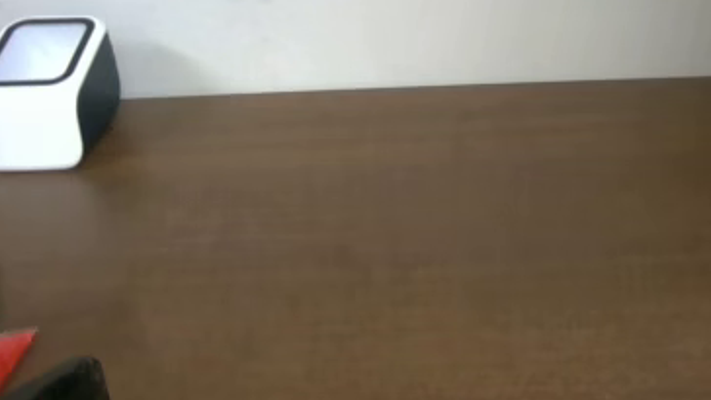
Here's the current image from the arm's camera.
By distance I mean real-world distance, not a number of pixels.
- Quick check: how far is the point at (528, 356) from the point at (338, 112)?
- 12.7 in
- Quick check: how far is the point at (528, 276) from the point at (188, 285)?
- 8.0 in
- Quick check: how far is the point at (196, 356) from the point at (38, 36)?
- 13.7 in
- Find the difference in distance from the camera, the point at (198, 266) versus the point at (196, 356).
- 2.5 in
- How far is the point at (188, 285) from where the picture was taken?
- 15.5 in
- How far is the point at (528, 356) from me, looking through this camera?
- 12.8 in
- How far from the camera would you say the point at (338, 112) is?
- 23.1 in
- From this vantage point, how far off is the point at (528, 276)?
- 14.9 in
